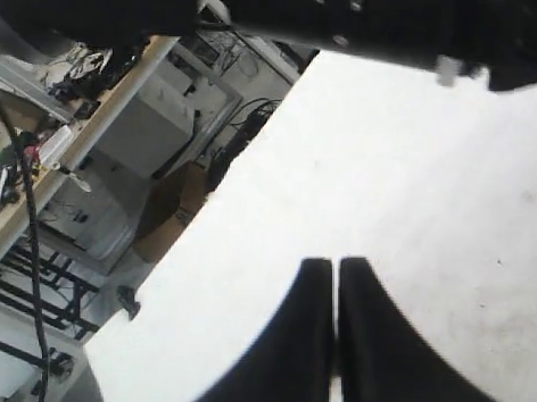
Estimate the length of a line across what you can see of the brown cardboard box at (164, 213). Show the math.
Actual span ≈ 41.8 cm
Opposite edges: (136, 251), (200, 167)
Apparent span = √((200 - 136)² + (251 - 167)²) = 106 px
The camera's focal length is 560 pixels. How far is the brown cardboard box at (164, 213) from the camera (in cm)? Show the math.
Depth = focal length × actual span / apparent span = 560 × 41.8 / 106 = 220.8 cm
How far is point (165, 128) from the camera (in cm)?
310.7
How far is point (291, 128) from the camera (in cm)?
73.2
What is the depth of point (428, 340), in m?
0.391
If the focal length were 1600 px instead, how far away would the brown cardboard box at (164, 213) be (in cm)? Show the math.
Depth = focal length × actual span / apparent span = 1600 × 41.8 / 106 = 630.9 cm
